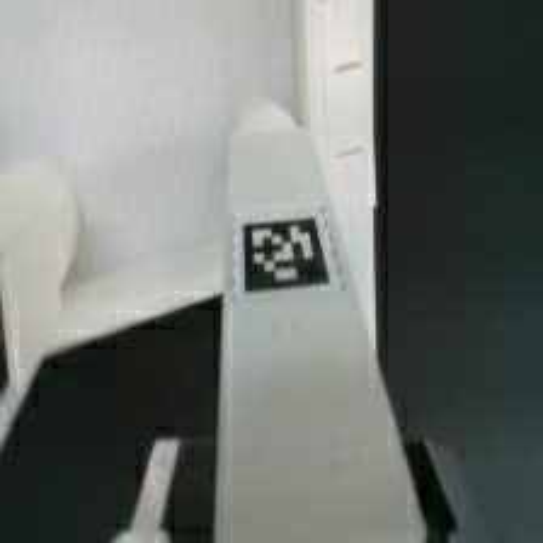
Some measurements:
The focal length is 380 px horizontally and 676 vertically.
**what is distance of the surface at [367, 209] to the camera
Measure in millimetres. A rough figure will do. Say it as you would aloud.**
One hundred seventy-two millimetres.

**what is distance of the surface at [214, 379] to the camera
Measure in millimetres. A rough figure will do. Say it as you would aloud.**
Two hundred six millimetres.

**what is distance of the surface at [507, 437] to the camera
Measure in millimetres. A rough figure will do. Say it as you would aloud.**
Two hundred forty-six millimetres.

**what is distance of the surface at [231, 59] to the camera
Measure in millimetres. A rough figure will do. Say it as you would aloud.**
One hundred seventy-six millimetres.

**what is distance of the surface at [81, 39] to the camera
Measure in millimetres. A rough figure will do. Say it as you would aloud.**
One hundred sixty-five millimetres.

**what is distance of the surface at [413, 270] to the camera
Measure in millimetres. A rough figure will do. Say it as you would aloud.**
Two hundred twelve millimetres.

